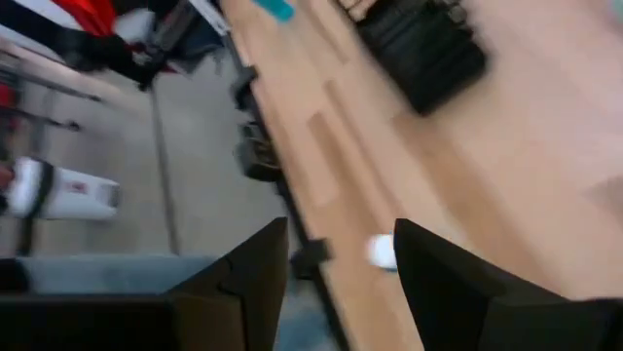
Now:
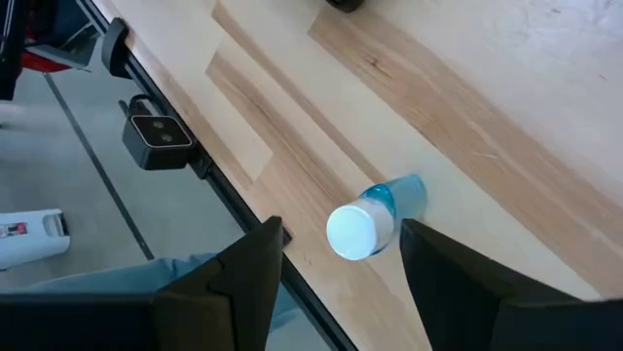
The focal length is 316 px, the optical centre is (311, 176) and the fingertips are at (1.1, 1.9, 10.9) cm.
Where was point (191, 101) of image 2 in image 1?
[288, 139]
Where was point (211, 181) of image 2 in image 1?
[286, 198]
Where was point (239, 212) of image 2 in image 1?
[299, 227]
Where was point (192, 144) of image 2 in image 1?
[277, 168]
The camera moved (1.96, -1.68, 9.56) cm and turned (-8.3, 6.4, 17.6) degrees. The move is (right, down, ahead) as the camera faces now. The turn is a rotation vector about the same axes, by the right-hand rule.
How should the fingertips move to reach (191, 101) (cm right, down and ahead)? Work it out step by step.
Match in image 1: (288, 139)
Lens distortion: small
Without the rotation = (288, 139) rotated by (8.3, -6.4, -17.6) degrees = (234, 106)
Shift in x = 234 − 191 = 43 px
Pixels from centre = 234 − 311 = -77 px
Depth = (focal length × move right − pixels from centre × move ahead) / shift = (316 × 1.96 − (-77) × 9.56) / 43 = (619.36 − (-736.12)) / 43 = 1355.48 / 43 = 31.5 cm
Right of the camera = (x − centre x) × depth / focal length = (191 − 311) × 31.5 / 316 = -12.0 cm
Down from the camera = (y − centre y) × depth / focal length = (101 − 176) × 31.5 / 316 = -7.5 cm
Offset = (right, down, depth) − fingertips = (-12.0, -7.5, 31.5) − (1.1, 1.9, 10.9) = (-13.1, -9.4, 20.6) cm
Between the fingers? no
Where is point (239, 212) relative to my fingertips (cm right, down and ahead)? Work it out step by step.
Match in image 1: (299, 227)
Lens distortion: small
Without the rotation = (299, 227) rotated by (8.3, -6.4, -17.6) degrees = (273, 188)
Shift in x = 273 − 239 = 34 px
Pixels from centre = 273 − 311 = -38 px
Depth = (focal length × move right − pixels from centre × move ahead) / shift = (316 × 1.96 − (-38) × 9.56) / 34 = (619.36 − (-363.28)) / 34 = 982.64 / 34 = 28.9 cm
Right of the camera = (x − centre x) × depth / focal length = (239 − 311) × 28.9 / 316 = -6.6 cm
Down from the camera = (y − centre y) × depth / focal length = (212 − 176) × 28.9 / 316 = 3.3 cm
Offset = (right, down, depth) − fingertips = (-6.6, 3.3, 28.9) − (1.1, 1.9, 10.9) = (-7.7, 1.4, 18.0) cm
Between the fingers? no
